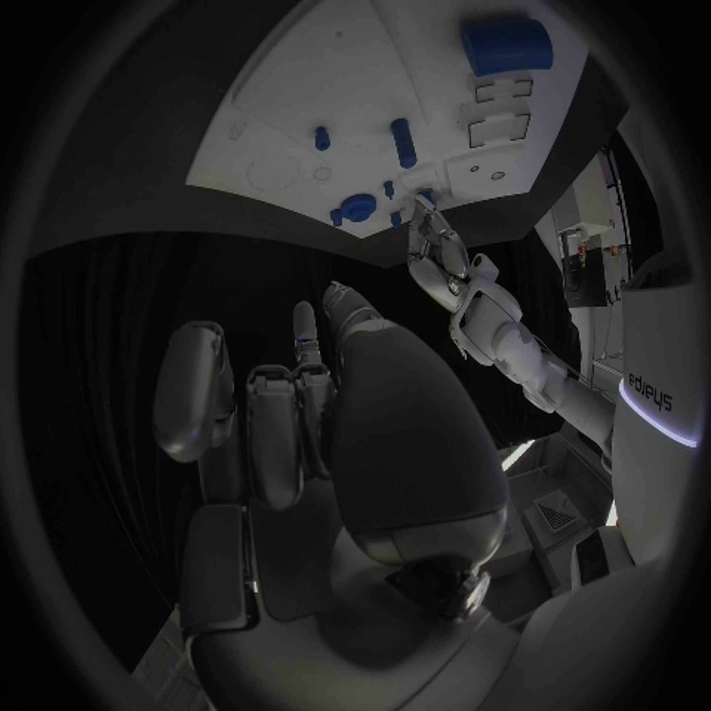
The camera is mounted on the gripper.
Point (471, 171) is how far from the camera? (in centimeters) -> roughly 20.3 centimeters
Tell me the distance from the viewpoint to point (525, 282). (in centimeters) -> roughly 90.8 centimeters
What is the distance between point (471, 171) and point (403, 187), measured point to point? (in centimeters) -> roughly 10.5 centimeters
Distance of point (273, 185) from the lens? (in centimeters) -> roughly 20.9 centimeters
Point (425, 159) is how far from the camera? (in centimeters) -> roughly 19.6 centimeters
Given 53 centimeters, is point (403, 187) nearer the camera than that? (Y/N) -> Y
